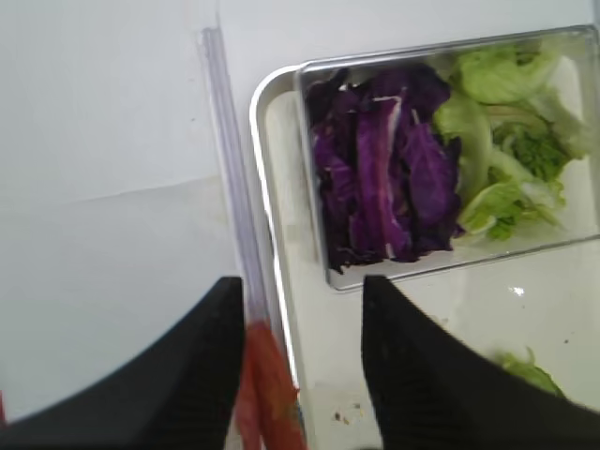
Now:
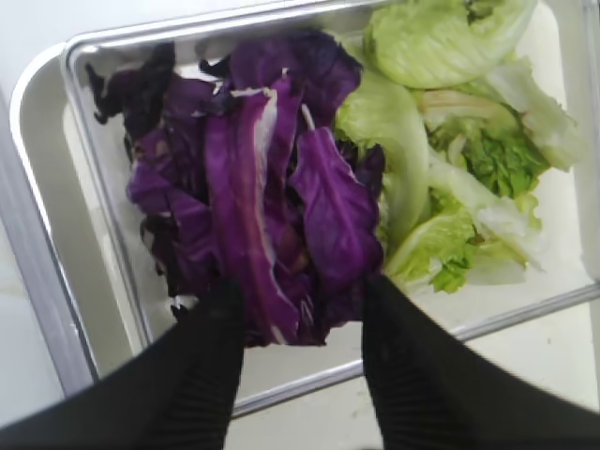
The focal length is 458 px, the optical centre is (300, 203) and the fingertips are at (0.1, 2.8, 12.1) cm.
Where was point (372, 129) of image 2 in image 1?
[455, 127]
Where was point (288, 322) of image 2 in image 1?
[397, 240]
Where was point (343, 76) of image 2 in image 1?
[439, 93]
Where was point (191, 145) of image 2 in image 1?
[346, 129]
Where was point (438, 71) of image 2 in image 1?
[498, 93]
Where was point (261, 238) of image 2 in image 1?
[386, 184]
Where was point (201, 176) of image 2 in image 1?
[351, 147]
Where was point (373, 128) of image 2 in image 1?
[455, 126]
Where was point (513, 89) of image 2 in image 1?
[545, 107]
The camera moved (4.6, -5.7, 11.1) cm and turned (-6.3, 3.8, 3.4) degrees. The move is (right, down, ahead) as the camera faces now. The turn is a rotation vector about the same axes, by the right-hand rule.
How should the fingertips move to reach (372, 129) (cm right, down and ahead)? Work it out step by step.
In image 1: (455, 127)
Lens distortion: small
Corrected for the turn = (455, 127) rotated by (6.3, -3.8, -3.4) degrees = (419, 68)
Shift in y = 68 - 129 = -61 px
Pixels from centre = 68 - 203 = -135 px
Depth = (focal length * move down - pixels from centre * move ahead) / shift = (458 * (-5.7) - (-135) * 11.1) / (-61) = (-2610.6 - (-1498.5)) / (-61) = -1112.1 / (-61) = 18.2 cm
Right of the camera = (x - centre x) * depth / focal length = (372 - 300) * 18.2 / 458 = 2.9 cm
Down from the camera = (y - centre y) * depth / focal length = (129 - 203) * 18.2 / 458 = -2.9 cm
Offset = (right, down, depth) - fingertips = (2.9, -2.9, 18.2) - (0.1, 2.8, 12.1) = (2.8, -5.7, 6.1) cm
Would closing now pinch that exact spot? no
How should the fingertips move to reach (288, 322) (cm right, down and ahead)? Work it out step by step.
In image 1: (397, 240)
Lens distortion: small
Corrected for the turn = (397, 240) rotated by (6.3, -3.8, -3.4) degrees = (366, 185)
Shift in y = 185 - 322 = -137 px
Pixels from centre = 185 - 203 = -18 px
Depth = (focal length * move down - pixels from centre * move ahead) / shift = (458 * (-5.7) - (-18) * 11.1) / (-137) = (-2610.6 - (-199.8)) / (-137) = -2410.8 / (-137) = 17.6 cm
Right of the camera = (x - centre x) * depth / focal length = (288 - 300) * 17.6 / 458 = -0.5 cm
Down from the camera = (y - centre y) * depth / focal length = (322 - 203) * 17.6 / 458 = 4.6 cm
Offset = (right, down, depth) - fingertips = (-0.5, 4.6, 17.6) - (0.1, 2.8, 12.1) = (-0.6, 1.8, 5.5) cm
Would closing now pinch that exact spot? no
